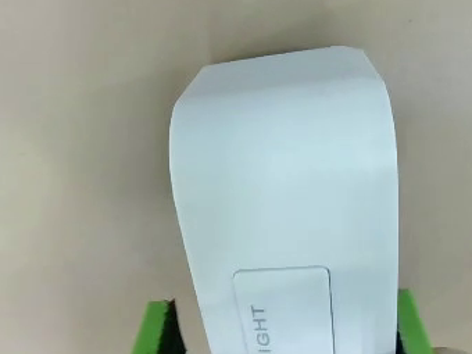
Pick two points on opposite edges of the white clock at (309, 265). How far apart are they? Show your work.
Actual size ≈ 4.5 cm
Endpoints: (192, 273), (397, 260)
Size in pixels = √((397 - 192)² + (273 - 260)²) = 205 px
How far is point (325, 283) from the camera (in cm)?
10.7
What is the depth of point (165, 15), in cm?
15.3
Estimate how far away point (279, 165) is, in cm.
9.7
